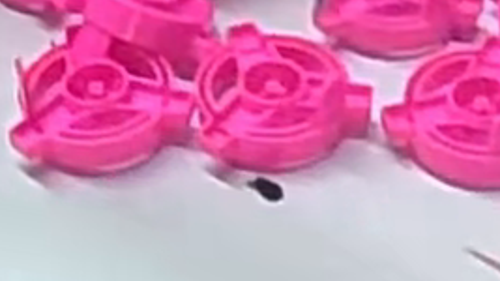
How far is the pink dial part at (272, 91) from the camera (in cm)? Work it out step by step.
Edges: (195, 96), (372, 96)
Actual size ≈ 5.6 cm
Apparent size = 372 - 195 = 177 px
Focal length ≈ 1370 px
Depth = focal length · actual size / apparent size = 1370 · 5.6 / 177 = 43.3 cm
